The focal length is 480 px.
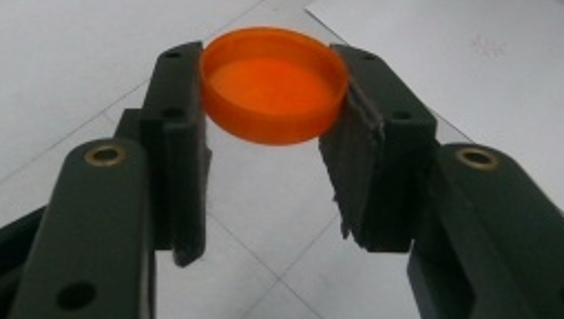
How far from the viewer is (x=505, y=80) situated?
0.216 m

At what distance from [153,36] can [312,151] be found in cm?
8.8

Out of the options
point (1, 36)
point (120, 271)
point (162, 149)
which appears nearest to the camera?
point (120, 271)

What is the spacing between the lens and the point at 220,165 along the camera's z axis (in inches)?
6.98

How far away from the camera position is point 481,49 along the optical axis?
0.224 m

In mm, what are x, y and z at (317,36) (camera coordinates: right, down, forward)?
(16, -56, 217)

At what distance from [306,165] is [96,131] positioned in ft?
0.265

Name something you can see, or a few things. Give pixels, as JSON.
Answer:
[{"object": "small round orange plastic cap", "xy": [273, 83]}]

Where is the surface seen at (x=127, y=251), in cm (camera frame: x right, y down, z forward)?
(-1.7, 1.0, 5.3)

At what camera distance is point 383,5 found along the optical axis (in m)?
0.233

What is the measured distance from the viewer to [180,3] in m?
0.218

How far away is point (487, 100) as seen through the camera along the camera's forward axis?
0.209 m

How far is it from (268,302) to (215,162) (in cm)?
5.3

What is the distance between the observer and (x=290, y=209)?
0.563ft

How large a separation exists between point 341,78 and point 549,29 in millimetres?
191

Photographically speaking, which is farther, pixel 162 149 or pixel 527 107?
pixel 527 107

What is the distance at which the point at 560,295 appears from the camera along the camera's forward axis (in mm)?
52

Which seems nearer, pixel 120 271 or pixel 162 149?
pixel 120 271
